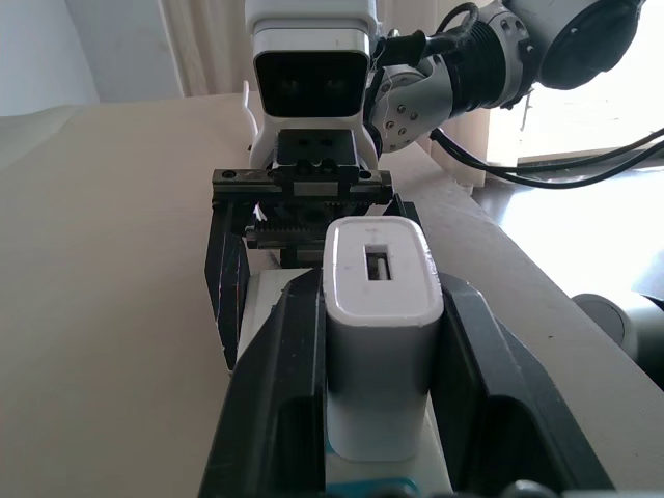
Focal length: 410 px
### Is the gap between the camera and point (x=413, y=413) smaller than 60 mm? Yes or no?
No

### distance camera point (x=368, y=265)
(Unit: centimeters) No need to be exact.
9

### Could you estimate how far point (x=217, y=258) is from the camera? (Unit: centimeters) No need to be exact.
16

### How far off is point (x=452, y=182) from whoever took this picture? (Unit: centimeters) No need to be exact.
30

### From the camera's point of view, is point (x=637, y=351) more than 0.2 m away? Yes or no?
Yes

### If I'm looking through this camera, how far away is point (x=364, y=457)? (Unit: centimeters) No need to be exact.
10

